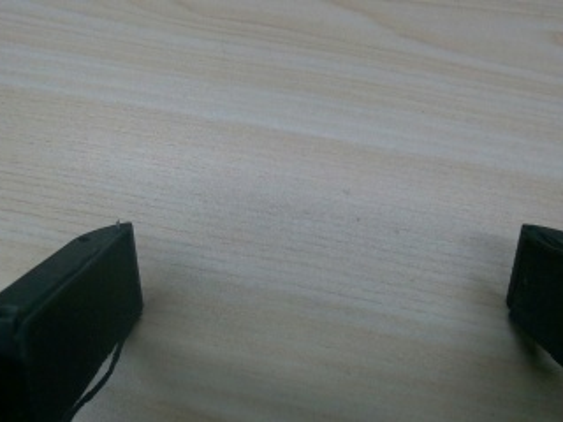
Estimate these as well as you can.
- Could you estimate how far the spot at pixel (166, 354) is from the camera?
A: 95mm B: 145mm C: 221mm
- A
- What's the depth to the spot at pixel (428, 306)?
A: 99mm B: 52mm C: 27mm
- A
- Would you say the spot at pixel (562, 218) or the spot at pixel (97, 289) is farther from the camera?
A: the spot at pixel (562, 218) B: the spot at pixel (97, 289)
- A
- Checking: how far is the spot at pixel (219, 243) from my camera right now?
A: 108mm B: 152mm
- A
